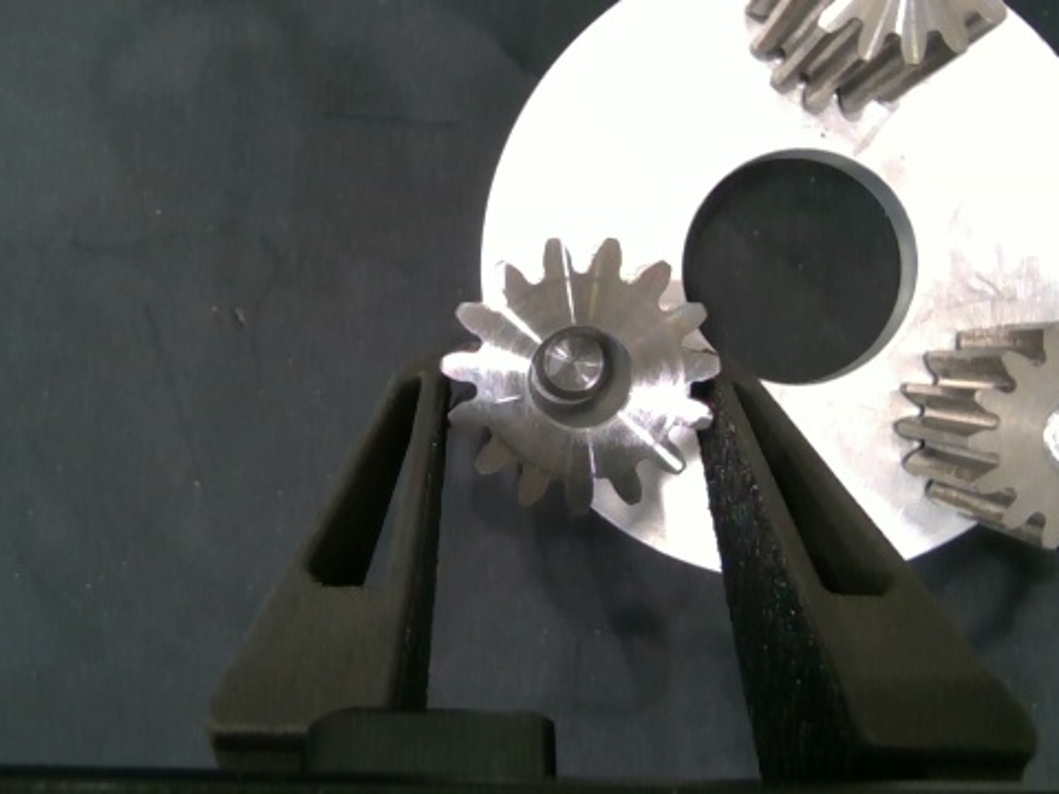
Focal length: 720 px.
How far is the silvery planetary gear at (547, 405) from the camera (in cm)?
10.7
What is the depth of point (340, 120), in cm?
16.5
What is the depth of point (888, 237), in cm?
16.4
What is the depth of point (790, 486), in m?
0.10
